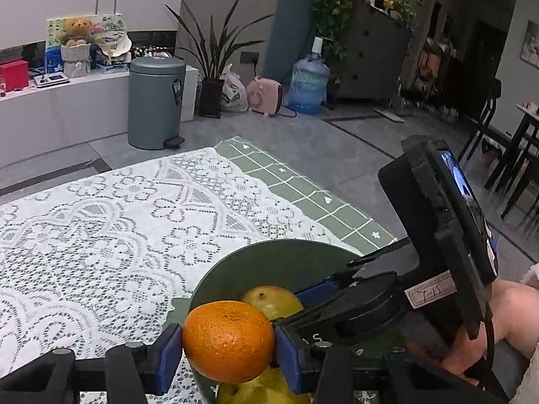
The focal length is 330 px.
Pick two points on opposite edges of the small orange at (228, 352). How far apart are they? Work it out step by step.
Actual size ≈ 3.7 cm
Endpoints: (228, 300), (228, 383)
Apparent size = 383 - 300 = 83 px
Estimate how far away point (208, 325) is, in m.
0.14
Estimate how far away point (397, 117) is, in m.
2.84
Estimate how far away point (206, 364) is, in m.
0.13
